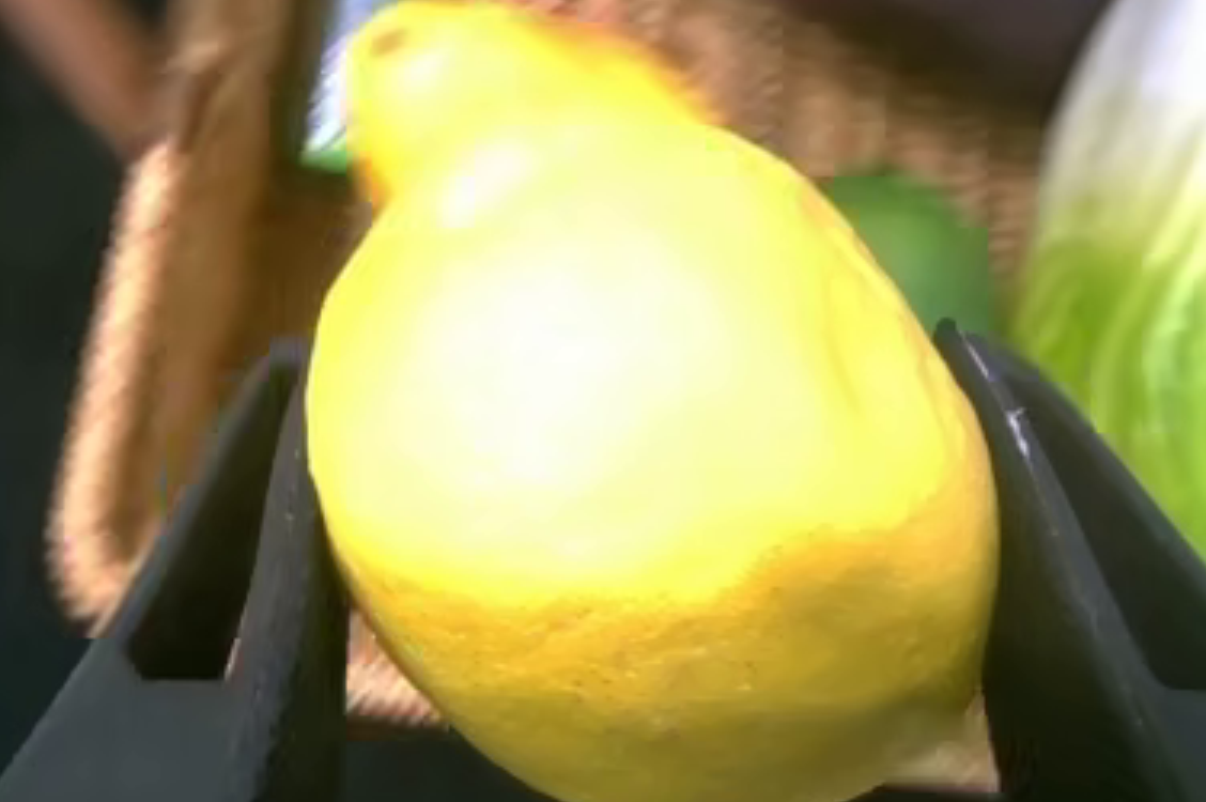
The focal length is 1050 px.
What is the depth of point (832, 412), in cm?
9.0
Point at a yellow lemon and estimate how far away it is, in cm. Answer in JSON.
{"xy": [643, 460], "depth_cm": 8.5}
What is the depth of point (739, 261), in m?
0.091
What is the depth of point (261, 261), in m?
0.237
